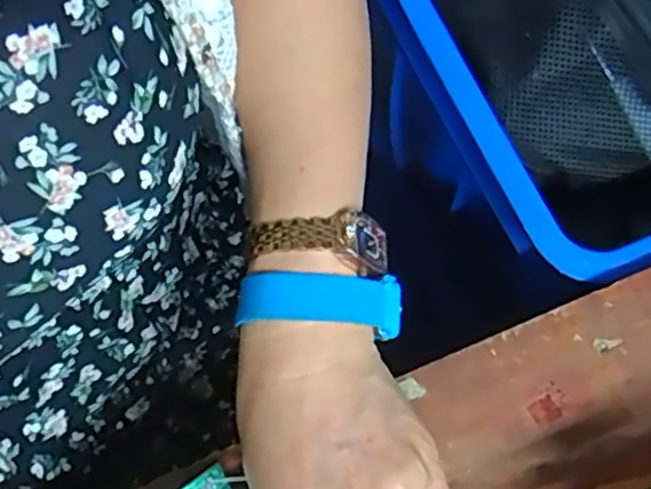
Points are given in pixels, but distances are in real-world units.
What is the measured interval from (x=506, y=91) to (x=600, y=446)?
236 millimetres

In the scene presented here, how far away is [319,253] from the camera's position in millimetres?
292

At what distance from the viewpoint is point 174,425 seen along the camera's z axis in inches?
16.82

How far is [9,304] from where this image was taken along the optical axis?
237 mm

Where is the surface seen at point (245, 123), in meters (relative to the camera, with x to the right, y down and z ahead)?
(-0.037, -0.059, 0.329)

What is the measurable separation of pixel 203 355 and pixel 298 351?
17.4cm

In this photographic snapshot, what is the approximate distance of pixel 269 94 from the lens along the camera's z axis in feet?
1.060

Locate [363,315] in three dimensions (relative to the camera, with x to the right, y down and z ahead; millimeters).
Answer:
(17, 30, 293)

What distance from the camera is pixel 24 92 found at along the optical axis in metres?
0.211

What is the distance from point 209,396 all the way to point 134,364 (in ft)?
0.191

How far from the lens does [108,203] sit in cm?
24.3

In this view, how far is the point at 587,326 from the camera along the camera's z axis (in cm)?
34.8

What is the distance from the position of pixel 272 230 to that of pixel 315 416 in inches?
3.14

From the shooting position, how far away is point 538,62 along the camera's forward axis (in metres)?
0.434

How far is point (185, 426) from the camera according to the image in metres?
0.425

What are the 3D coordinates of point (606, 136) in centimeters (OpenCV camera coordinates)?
(19.9, -7.6, 46.0)
